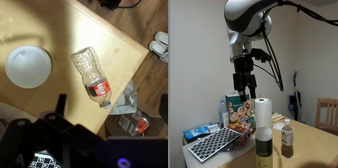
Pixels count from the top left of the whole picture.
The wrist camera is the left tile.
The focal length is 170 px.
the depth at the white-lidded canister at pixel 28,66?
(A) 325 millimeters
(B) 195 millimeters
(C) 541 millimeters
(A)
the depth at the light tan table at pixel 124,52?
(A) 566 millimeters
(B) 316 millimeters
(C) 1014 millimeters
(A)
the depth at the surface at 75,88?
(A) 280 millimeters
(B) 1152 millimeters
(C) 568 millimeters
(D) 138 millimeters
(C)
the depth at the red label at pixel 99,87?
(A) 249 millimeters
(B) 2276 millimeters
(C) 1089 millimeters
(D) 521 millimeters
(D)
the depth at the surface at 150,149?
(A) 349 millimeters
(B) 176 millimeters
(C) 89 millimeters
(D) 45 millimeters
(C)
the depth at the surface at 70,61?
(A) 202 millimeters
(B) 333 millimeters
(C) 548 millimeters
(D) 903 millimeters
(C)
